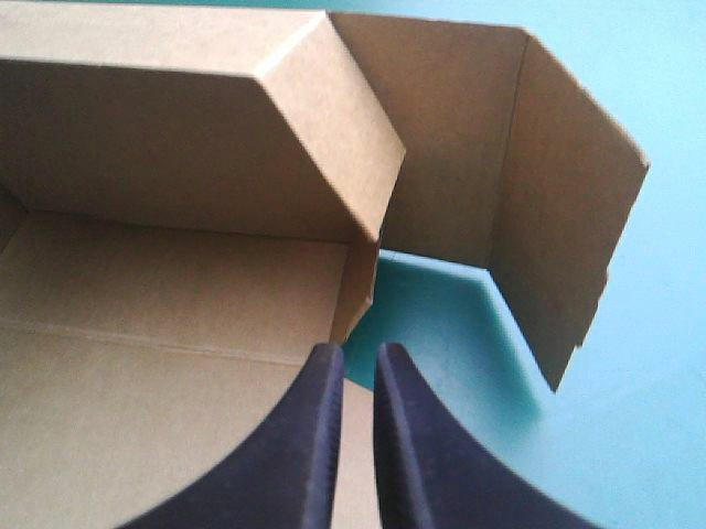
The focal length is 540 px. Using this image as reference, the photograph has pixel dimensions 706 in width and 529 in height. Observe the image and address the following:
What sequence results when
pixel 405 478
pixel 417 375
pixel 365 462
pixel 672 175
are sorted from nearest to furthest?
pixel 405 478 < pixel 417 375 < pixel 365 462 < pixel 672 175

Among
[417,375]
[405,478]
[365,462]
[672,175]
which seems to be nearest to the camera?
[405,478]

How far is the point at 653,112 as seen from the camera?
0.470 m

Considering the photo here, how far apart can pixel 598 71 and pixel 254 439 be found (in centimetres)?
52.6

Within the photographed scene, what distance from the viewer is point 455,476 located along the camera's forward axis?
0.071m

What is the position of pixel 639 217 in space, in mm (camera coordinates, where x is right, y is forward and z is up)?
(211, 403, 16)

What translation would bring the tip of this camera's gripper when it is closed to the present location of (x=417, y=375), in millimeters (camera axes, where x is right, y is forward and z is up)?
(11, -20, 7)

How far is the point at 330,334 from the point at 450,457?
25.2cm

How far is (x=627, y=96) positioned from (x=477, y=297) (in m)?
0.255

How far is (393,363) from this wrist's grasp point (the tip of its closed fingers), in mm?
19

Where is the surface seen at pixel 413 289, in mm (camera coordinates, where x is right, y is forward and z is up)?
(43, 379, -35)

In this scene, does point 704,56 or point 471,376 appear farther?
point 704,56

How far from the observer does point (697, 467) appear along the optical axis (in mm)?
299

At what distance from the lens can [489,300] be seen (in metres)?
0.369

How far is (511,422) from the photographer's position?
32.3 centimetres

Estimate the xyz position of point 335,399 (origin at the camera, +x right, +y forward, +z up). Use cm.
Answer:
(-0.3, 9.6, -2.8)

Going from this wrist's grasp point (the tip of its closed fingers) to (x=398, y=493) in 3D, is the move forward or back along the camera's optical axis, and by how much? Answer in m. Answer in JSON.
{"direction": "back", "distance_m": 0.047}

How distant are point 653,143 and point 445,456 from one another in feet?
1.479

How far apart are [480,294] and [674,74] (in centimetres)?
30.5

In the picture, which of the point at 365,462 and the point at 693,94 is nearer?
the point at 365,462

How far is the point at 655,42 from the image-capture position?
529 millimetres

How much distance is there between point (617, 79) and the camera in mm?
500

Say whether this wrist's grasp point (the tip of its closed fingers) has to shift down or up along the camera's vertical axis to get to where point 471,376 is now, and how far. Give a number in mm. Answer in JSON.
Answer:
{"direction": "down", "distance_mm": 53}

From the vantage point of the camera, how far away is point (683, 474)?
29.8 centimetres

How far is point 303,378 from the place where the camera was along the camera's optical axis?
10.0cm
